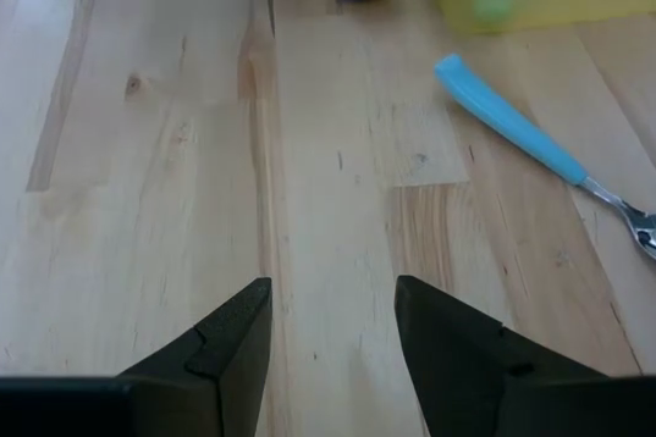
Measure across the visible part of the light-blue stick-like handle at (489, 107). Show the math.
True size ≈ 8.7 cm
Edge pixels: (439, 62), (577, 184)
Size in the image = √((577 - 439)² + (184 - 62)²) = 184 px
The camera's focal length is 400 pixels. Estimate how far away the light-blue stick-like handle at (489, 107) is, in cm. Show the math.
Distance from the camera = focal length × true size / size in the image = 400 × 8.7 / 184 = 18.9 cm
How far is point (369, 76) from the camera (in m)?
0.22
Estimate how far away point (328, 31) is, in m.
0.24
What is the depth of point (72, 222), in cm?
18.8
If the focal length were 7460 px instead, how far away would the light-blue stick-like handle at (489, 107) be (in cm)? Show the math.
Distance from the camera = focal length × true size / size in the image = 7460 × 8.7 / 184 = 352.7 cm
